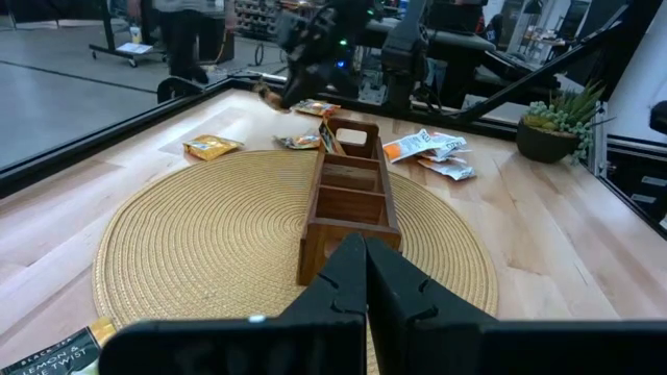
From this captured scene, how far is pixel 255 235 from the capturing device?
325mm

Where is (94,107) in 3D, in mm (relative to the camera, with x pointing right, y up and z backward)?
(-1864, 637, -2569)

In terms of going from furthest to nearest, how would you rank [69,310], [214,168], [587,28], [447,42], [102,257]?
[447,42] → [587,28] → [214,168] → [102,257] → [69,310]

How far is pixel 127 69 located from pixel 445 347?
4.374 metres

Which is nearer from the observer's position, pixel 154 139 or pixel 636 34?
pixel 154 139

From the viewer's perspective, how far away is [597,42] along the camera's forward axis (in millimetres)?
622

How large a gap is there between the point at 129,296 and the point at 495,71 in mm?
905

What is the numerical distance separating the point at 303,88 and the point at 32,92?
3309 millimetres

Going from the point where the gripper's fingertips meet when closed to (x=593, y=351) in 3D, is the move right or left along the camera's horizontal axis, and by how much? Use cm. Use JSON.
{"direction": "right", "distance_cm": 1.8}

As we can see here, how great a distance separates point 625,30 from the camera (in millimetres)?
611

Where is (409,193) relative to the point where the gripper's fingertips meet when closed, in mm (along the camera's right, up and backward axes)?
(85, 16, -333)

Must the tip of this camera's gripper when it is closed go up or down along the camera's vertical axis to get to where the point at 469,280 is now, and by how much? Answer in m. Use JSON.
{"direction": "down", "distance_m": 0.065}

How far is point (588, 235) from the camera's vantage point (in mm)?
414

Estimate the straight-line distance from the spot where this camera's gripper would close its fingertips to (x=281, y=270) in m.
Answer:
0.196

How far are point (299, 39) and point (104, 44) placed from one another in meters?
4.523

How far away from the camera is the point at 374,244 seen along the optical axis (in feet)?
0.314

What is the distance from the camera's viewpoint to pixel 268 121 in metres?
0.601

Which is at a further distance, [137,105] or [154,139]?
[137,105]

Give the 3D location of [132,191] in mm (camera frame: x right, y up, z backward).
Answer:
(-220, -1, -362)

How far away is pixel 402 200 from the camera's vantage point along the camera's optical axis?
0.424m

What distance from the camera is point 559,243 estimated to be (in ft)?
1.287

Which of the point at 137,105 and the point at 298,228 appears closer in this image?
the point at 298,228

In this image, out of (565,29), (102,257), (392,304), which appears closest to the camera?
(392,304)

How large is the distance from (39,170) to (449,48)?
0.853 m

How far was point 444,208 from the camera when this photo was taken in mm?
420

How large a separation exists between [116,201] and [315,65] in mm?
305

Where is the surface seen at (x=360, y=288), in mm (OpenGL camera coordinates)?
(5, -20, -70)
